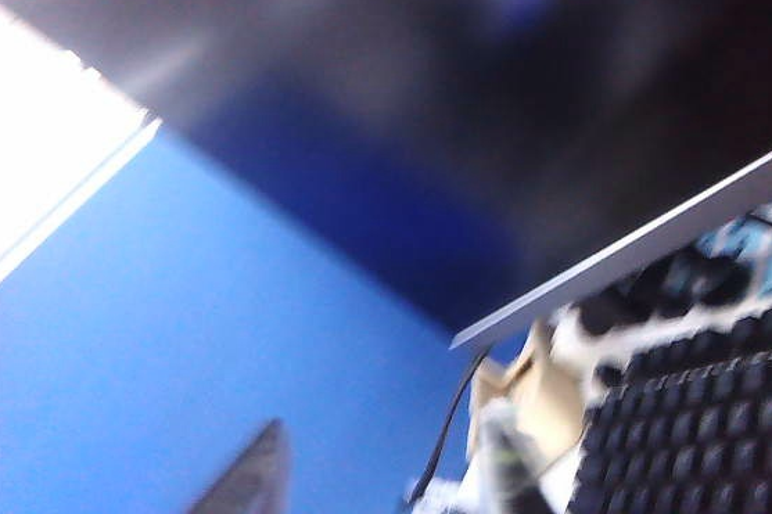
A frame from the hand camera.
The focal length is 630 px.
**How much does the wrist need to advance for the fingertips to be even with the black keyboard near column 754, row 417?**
13.1 cm ahead.

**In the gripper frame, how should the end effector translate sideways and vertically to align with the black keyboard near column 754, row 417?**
It's 14.8 cm right and 16.2 cm down in the gripper's frame.

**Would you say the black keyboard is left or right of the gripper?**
Right, no doubt.

